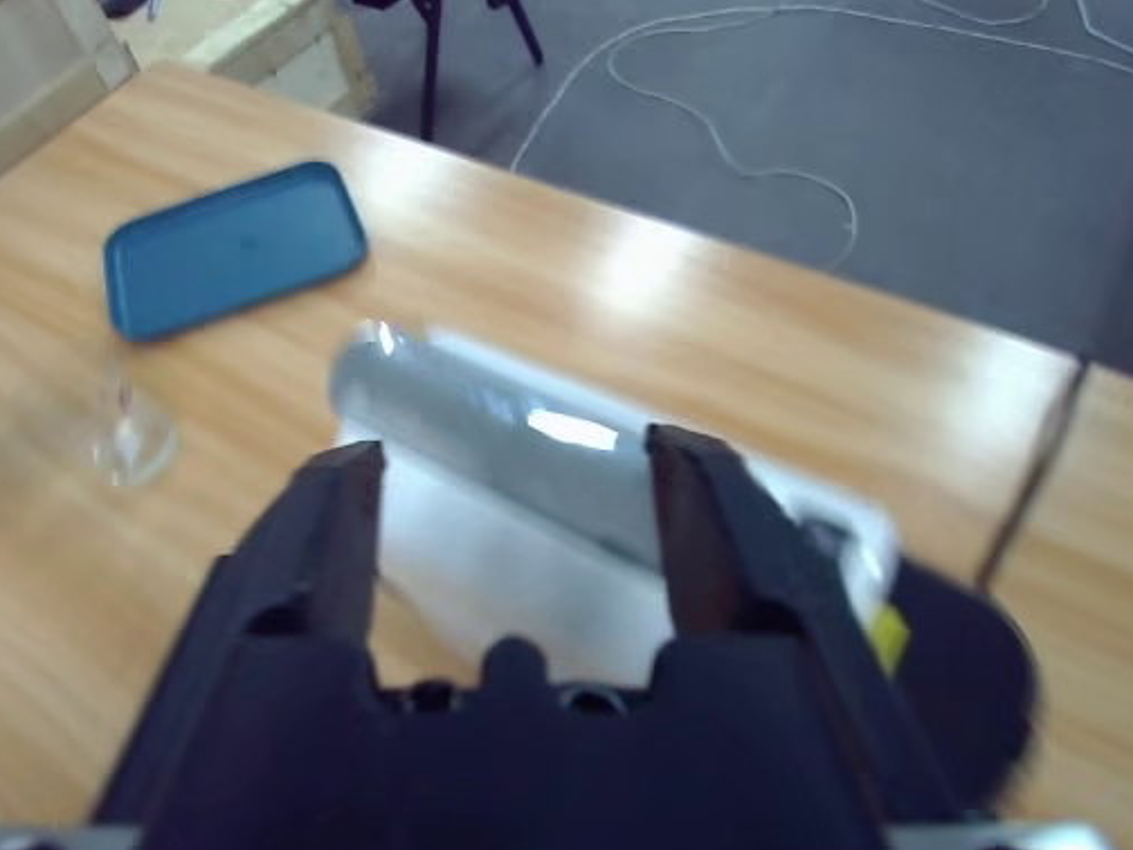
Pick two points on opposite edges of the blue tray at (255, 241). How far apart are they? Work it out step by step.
Physical span ≈ 23.8 cm
Opposite edges: (109, 291), (353, 207)
Span in the image = √((353 - 109)² + (291 - 207)²) = 258 px
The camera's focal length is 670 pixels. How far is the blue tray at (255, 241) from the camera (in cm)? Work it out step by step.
Distance = focal length · physical span / span in the image = 670 · 23.8 / 258 = 61.8 cm
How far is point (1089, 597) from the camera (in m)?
0.401
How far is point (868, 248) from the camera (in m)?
1.586
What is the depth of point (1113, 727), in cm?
36.5
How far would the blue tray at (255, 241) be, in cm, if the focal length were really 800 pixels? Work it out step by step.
Distance = focal length · physical span / span in the image = 800 · 23.8 / 258 = 73.8 cm
